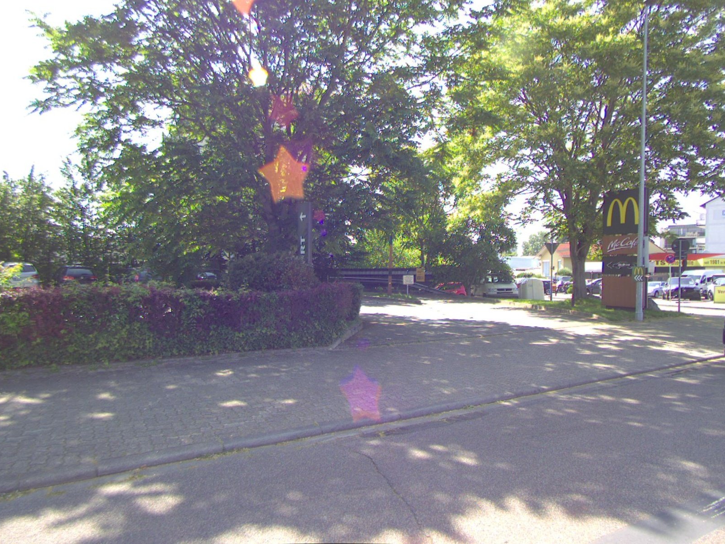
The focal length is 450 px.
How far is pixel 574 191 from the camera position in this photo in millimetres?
20814

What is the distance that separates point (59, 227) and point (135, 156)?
19225mm

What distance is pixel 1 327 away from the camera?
18.4 ft

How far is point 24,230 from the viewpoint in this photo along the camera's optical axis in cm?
2561

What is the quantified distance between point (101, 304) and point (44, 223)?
79.0 feet

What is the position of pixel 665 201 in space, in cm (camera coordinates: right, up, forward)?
(1188, 267, 1822)

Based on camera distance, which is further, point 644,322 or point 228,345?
point 644,322

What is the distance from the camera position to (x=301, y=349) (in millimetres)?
7977

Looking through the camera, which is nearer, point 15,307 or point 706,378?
point 15,307

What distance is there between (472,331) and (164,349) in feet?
23.5

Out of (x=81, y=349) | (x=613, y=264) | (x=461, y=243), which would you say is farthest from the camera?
(x=461, y=243)

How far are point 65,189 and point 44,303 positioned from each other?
73.3 feet

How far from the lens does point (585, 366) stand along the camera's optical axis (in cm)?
772

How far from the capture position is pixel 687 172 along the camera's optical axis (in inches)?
698

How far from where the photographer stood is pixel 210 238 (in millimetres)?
12698

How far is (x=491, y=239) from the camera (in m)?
27.2

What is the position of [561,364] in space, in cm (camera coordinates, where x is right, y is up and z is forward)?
(340, -152, 781)

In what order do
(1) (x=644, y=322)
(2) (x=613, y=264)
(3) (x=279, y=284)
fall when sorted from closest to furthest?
(3) (x=279, y=284) < (1) (x=644, y=322) < (2) (x=613, y=264)

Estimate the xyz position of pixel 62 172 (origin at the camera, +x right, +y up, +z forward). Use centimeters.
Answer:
(-1731, 552, 2491)

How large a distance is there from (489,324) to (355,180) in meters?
5.17

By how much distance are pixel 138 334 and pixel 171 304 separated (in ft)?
2.10

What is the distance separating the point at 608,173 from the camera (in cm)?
1626
